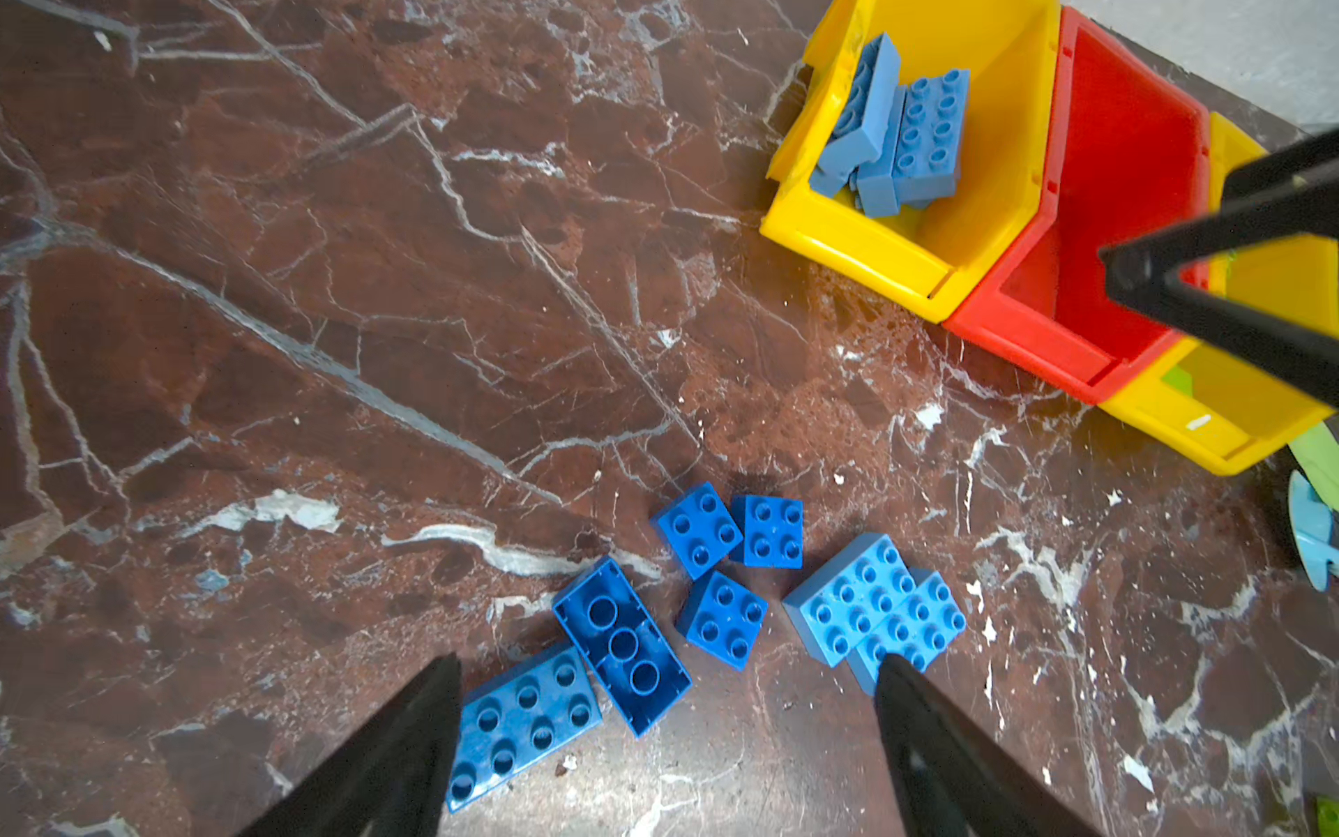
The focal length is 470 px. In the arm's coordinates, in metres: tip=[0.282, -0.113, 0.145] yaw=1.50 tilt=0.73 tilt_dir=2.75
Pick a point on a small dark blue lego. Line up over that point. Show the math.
Small dark blue lego: at (602, 614)
Going straight down, the gripper lands at: (588, 601)
Error right in the picture ~ 0.005 m
Error up in the picture ~ -0.005 m
Picture right, in the arm's axes = (cos(yaw), sin(yaw)) = (cos(1.50), sin(1.50)) = (0.071, 0.997)
Picture up, in the arm's axes = (-sin(yaw), cos(yaw)) = (-0.997, 0.071)
Move = error right * picture right + error up * picture up = 0.005 * (0.071, 0.997) + (-0.005) * (-0.997, 0.071) = (0.005, 0.005) m
Target = tip + move = (0.282, -0.113) + (0.005, 0.005) = (0.287, -0.108) m
Length of the move = sqrt(0.005**2 + 0.005**2) = 0.007 m
Lined up to begin with (within 0.02 m)? 0.007 < 0.02, so yes
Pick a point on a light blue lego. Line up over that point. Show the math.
Light blue lego: at (848, 597)
Going straight down, the gripper lands at: (588, 601)
Error right in the picture ~ 0.130 m
Error up in the picture ~ -0.003 m
Picture right, in the arm's axes = (cos(yaw), sin(yaw)) = (cos(1.50), sin(1.50)) = (0.071, 0.997)
Picture up, in the arm's axes = (-sin(yaw), cos(yaw)) = (-0.997, 0.071)
Move = error right * picture right + error up * picture up = 0.130 * (0.071, 0.997) + (-0.003) * (-0.997, 0.071) = (0.012, 0.129) m
Target = tip + move = (0.282, -0.113) + (0.012, 0.129) = (0.294, 0.016) m
Length of the move = sqrt(0.012**2 + 0.129**2) = 0.130 m
Lined up to begin with (within 0.02 m)? 0.130 >= 0.02, so no
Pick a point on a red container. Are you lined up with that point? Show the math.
Red container: at (1127, 144)
Going straight down, the gripper lands at: (588, 601)
Error right in the picture ~ 0.346 m
Error up in the picture ~ 0.265 m
Picture right, in the arm's axes = (cos(yaw), sin(yaw)) = (cos(1.50), sin(1.50)) = (0.071, 0.997)
Picture up, in the arm's axes = (-sin(yaw), cos(yaw)) = (-0.997, 0.071)
Move = error right * picture right + error up * picture up = 0.346 * (0.071, 0.997) + 0.265 * (-0.997, 0.071) = (-0.240, 0.364) m
Target = tip + move = (0.282, -0.113) + (-0.240, 0.364) = (0.042, 0.251) m
Length of the move = sqrt((-0.240)**2 + 0.364**2) = 0.436 m
Lined up (within 0.02 m)? 0.436 >= 0.02, so no
